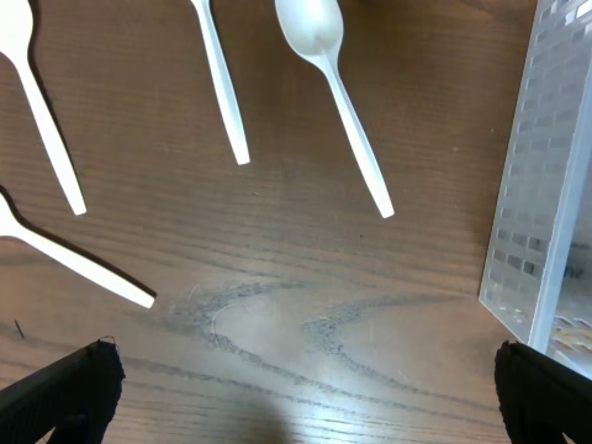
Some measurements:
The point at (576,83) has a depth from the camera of 18 centimeters.
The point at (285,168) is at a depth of 26 centimeters.
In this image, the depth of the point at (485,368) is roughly 28 centimeters.
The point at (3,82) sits 26 centimeters from the camera.
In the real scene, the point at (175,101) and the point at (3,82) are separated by 11 centimeters, point to point.
